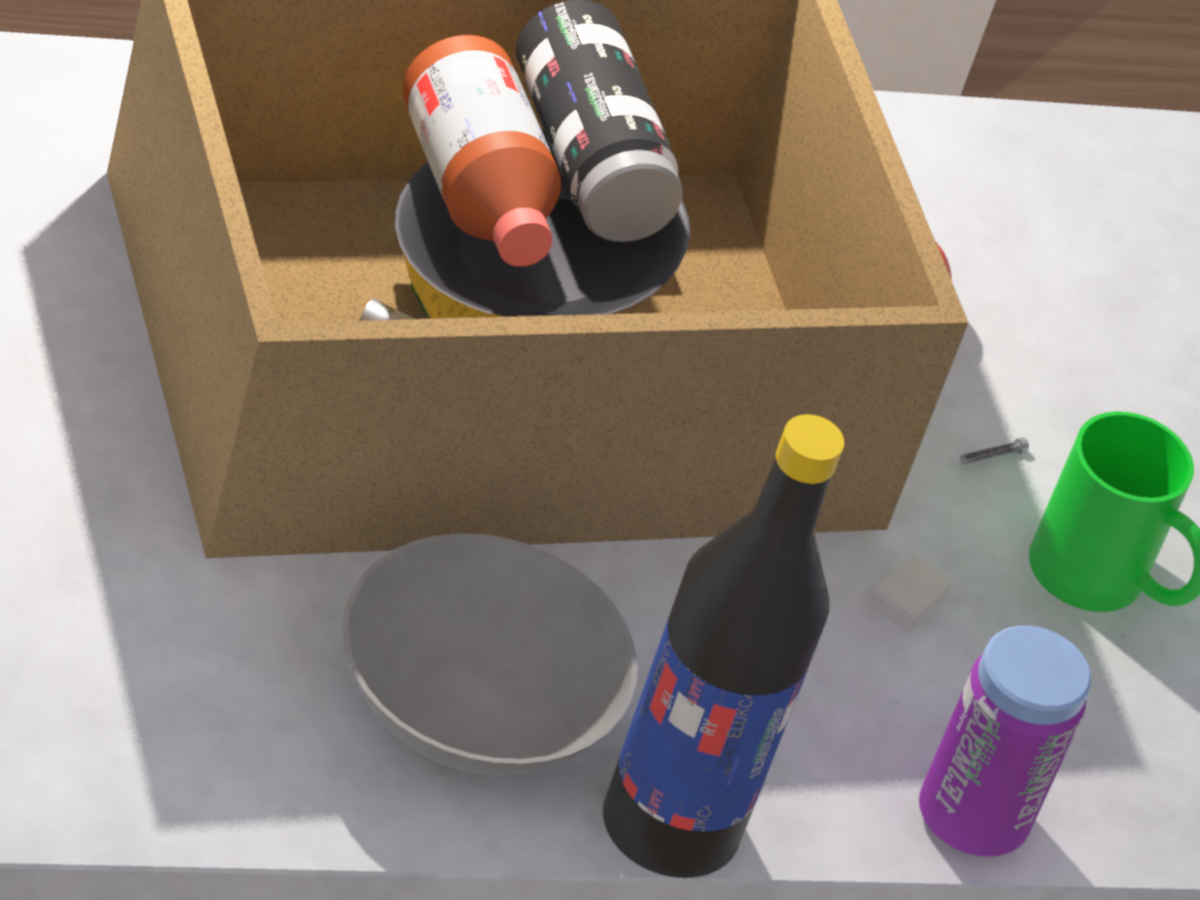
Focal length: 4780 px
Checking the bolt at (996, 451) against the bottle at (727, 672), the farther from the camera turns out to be the bolt.
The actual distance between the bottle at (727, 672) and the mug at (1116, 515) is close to 1 foot.
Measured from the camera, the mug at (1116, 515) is 9 feet away.
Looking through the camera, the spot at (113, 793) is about 8 feet away.
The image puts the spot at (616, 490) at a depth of 9 feet.
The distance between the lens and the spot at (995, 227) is 10 feet.
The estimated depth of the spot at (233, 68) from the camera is 9 feet.
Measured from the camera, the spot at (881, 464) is 9 feet away.
